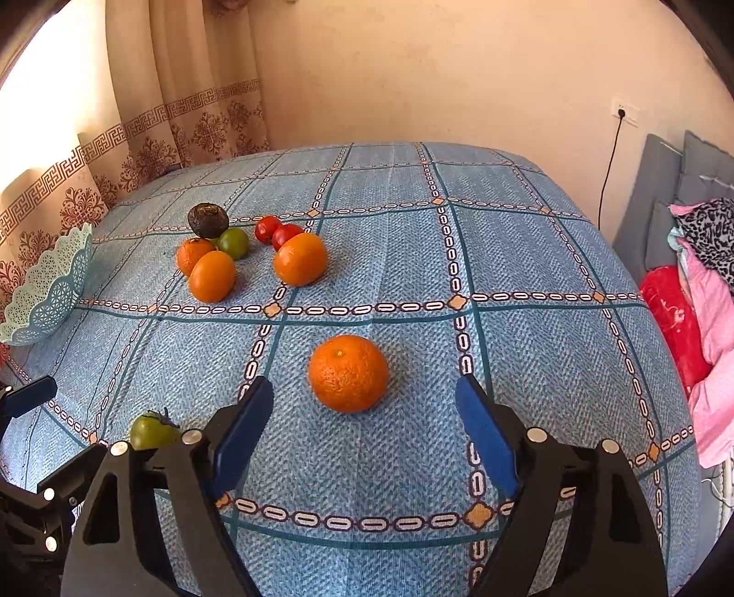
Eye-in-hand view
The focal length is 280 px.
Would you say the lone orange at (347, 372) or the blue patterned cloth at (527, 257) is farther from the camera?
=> blue patterned cloth
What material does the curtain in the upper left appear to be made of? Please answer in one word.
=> Fabric
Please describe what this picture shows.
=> A robotic gripper is positioned over a surface covered with a blue patterned cloth, on which several pieces of fruit or vegetables are spread out, with a curtain and a plain wall behind.
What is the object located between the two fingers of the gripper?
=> It is an orange citrus fruit.
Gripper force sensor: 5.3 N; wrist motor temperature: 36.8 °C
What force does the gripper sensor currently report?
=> The gripper force sensor reports 5.3 N.
